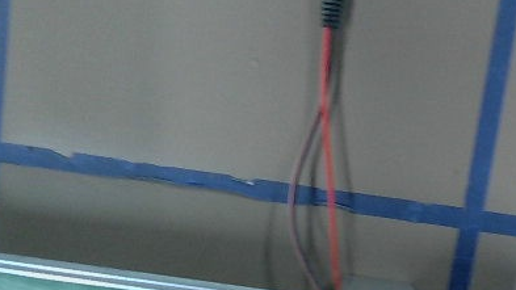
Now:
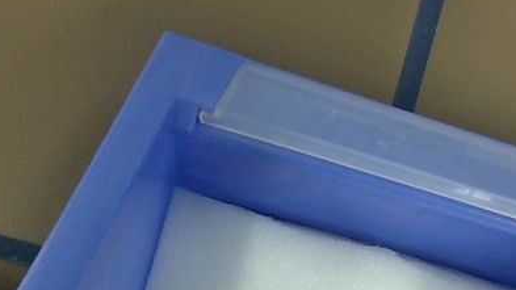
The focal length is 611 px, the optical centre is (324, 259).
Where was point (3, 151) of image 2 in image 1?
out of view
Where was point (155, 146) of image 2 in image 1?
out of view
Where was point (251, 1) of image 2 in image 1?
out of view
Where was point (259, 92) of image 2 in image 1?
out of view
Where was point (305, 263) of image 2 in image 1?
out of view
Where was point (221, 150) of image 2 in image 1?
out of view
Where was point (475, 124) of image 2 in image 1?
out of view
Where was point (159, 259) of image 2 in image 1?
out of view
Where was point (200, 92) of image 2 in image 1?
out of view
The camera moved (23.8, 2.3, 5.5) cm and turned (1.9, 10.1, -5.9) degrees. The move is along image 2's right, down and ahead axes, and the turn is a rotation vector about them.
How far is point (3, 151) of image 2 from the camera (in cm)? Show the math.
In image 1: out of view, so can't triangulate
Estimated depth ≈ 25.1 cm
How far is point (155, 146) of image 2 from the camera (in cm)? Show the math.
In image 1: out of view, so can't triangulate
Estimated depth ≈ 18.0 cm
